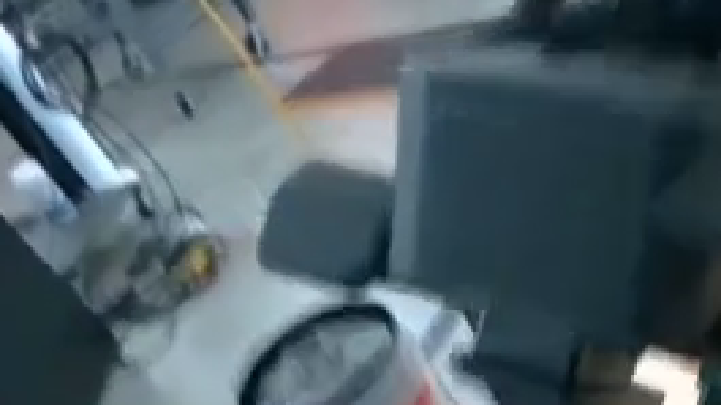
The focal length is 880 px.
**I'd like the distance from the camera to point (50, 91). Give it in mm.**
The depth is 3584 mm.

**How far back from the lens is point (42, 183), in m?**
3.733 m from the camera.

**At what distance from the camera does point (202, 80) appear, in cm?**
Around 480.2 cm.

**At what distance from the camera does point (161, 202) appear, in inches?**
About 143.0 in.

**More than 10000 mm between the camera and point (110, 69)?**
no

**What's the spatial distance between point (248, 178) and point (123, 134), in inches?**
About 43.7 in, straight-line.

